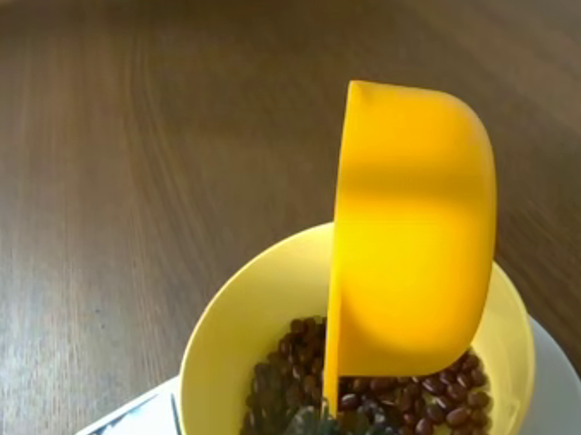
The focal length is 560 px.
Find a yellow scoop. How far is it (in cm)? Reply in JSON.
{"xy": [415, 209], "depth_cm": 9.6}
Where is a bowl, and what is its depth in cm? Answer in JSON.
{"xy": [275, 293], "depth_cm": 23.0}
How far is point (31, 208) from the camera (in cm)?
42.6
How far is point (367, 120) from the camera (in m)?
0.10
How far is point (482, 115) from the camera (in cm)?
38.5
